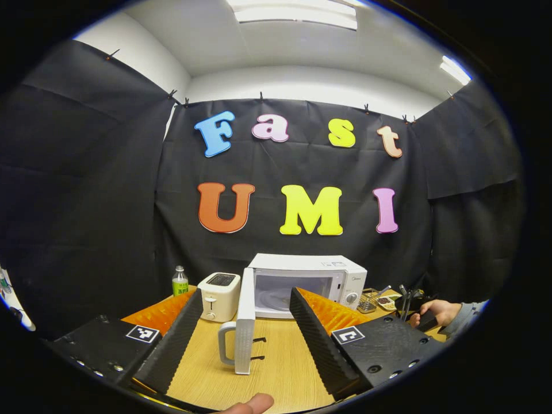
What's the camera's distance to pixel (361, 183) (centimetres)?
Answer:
The camera is separated from pixel (361, 183) by 97.2 centimetres.
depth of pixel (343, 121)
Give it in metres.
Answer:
Pixel (343, 121) lies at roughly 1.042 metres from the camera.
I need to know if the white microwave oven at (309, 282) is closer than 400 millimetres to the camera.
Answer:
No.
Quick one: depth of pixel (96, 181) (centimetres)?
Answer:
The distance from the camera to pixel (96, 181) is 50.6 centimetres.
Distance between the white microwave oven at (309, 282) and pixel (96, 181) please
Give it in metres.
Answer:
The Euclidean distance from the white microwave oven at (309, 282) to pixel (96, 181) measures 1.010 metres.
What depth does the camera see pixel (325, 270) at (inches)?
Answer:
The camera is separated from pixel (325, 270) by 21.0 inches.
